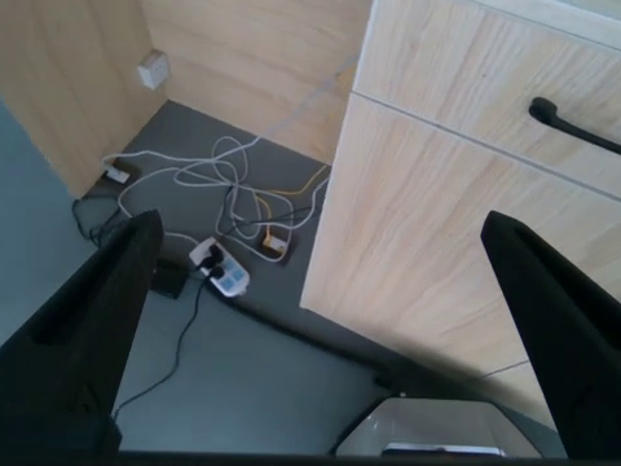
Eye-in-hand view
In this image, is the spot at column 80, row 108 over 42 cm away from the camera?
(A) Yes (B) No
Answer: A
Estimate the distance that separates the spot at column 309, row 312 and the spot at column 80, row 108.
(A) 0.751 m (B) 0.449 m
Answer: A
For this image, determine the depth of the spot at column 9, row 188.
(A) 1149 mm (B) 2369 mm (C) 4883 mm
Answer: A
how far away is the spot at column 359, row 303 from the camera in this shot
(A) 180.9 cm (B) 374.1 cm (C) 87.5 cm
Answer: C
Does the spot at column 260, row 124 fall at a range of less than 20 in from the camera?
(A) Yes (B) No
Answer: B
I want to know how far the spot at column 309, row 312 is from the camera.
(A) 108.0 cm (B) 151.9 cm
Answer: A
